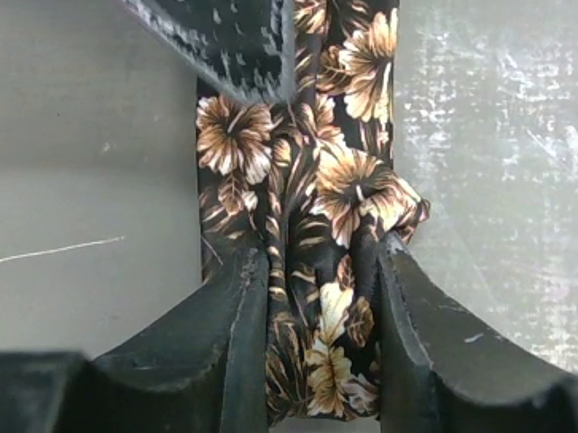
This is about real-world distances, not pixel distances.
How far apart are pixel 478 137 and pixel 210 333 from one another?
9.6 centimetres

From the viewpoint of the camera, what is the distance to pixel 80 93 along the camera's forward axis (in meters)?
0.173

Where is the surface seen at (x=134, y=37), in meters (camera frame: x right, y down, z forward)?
(-0.043, -0.050, 0.173)

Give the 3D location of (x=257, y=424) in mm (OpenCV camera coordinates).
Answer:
(-5, 33, 103)

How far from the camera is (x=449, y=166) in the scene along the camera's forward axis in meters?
0.155

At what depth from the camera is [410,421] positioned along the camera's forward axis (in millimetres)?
77

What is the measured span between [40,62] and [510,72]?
0.424ft

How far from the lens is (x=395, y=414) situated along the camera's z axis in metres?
0.094

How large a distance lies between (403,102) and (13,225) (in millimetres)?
109

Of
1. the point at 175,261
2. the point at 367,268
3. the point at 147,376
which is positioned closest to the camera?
the point at 147,376

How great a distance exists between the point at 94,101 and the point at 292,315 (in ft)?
0.273

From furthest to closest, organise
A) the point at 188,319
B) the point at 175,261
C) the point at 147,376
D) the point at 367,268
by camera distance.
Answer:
the point at 175,261, the point at 367,268, the point at 188,319, the point at 147,376

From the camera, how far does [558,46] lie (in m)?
0.155

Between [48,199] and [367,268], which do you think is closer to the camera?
[367,268]

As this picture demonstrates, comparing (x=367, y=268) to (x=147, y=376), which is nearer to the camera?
(x=147, y=376)

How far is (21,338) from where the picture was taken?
166 millimetres

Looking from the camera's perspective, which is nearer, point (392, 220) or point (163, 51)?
point (392, 220)

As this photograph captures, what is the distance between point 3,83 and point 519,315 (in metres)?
0.152

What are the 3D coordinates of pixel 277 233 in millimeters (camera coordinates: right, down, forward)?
(-2, 4, 143)

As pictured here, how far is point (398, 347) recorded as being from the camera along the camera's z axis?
86 millimetres

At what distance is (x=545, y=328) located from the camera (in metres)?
0.147

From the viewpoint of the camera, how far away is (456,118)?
6.17 inches

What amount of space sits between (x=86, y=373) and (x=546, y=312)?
131mm
